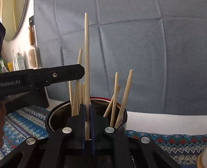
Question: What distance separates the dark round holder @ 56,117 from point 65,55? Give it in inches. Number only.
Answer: 14.2

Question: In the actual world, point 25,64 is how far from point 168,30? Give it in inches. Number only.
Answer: 30.3

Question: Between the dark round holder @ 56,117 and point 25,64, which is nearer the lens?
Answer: dark round holder @ 56,117

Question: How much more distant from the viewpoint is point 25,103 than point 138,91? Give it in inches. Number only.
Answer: 4.9

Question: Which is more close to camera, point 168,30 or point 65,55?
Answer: point 168,30

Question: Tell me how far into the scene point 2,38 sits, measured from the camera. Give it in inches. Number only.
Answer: 4.5

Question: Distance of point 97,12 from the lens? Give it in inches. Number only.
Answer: 13.5

